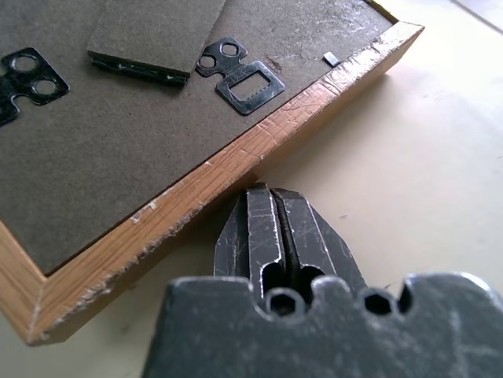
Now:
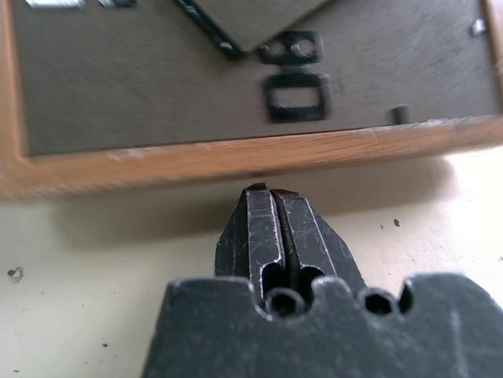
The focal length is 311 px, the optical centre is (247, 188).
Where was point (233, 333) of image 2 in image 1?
on the gripper
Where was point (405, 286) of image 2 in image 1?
on the gripper
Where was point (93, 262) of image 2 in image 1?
out of view
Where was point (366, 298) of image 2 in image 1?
on the gripper
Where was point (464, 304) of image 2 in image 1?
on the gripper
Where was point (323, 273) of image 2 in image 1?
on the gripper
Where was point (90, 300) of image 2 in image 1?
out of view
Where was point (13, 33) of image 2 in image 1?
out of view
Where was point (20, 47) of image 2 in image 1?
out of view
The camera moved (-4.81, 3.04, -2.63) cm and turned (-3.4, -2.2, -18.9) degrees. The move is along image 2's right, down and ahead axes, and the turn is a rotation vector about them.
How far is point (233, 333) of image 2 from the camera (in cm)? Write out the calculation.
In image 1: it moves with the camera, so can't triangulate
Depth ≈ 4.4 cm
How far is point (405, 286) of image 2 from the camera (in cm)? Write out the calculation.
In image 1: it moves with the camera, so can't triangulate
Depth ≈ 5.3 cm
